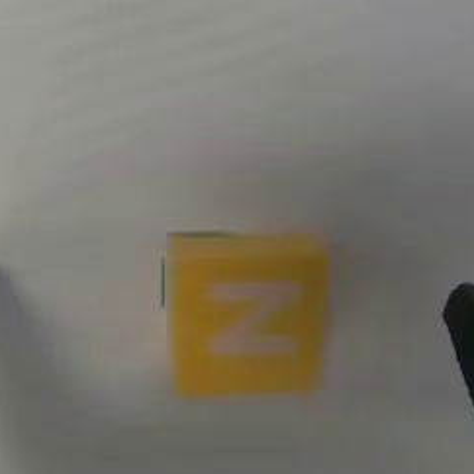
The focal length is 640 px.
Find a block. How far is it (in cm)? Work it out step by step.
Pixel: (247, 281)
Edges: (246, 236), (246, 392)
Size in pixels = 392 - 236 = 156 px
Real size ≈ 3.0 cm
Depth = focal length * real size / size in pixels = 640 * 3.0 / 156 = 12.3 cm
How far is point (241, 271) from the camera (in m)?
0.116
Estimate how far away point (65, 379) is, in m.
0.140
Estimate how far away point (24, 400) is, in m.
0.141
